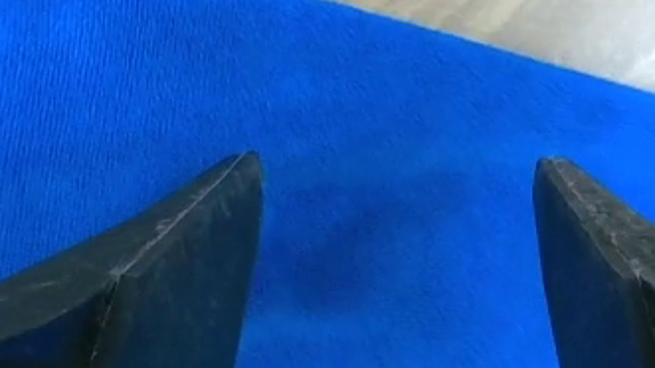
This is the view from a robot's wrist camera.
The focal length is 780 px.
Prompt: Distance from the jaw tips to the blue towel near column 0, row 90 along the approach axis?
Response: about 2.4 centimeters

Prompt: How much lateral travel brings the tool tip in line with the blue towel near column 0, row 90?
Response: left 8.7 centimeters

